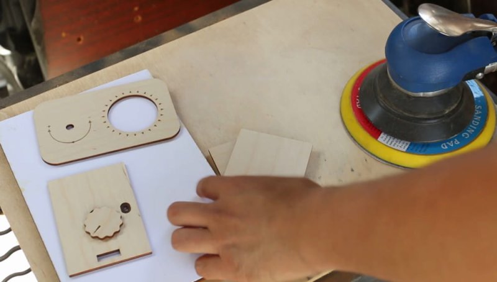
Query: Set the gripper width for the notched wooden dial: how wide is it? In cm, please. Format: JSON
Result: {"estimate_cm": 3.8}
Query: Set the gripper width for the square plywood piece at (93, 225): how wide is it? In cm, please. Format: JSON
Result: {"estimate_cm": 8.2}
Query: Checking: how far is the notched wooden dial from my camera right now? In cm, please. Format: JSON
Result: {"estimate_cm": 82.3}
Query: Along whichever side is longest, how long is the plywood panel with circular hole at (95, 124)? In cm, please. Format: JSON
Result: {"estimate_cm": 15.3}
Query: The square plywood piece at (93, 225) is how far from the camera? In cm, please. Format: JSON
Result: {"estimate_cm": 82.3}
